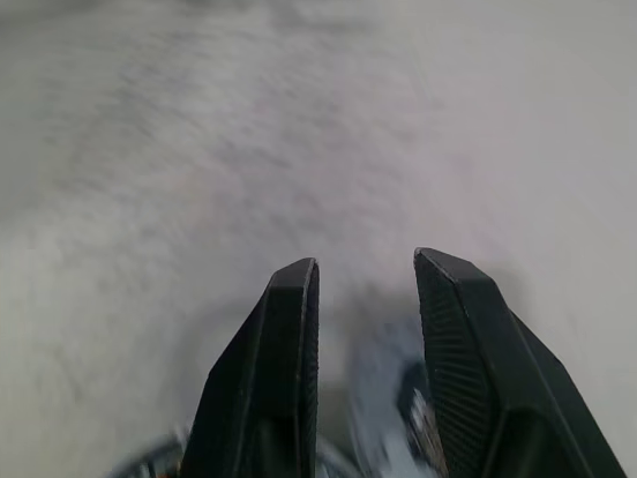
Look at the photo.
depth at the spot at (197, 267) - 19.3 cm
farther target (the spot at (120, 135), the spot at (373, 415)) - The spot at (120, 135)
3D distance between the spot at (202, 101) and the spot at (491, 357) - 22.7 cm
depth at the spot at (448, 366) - 7.6 cm
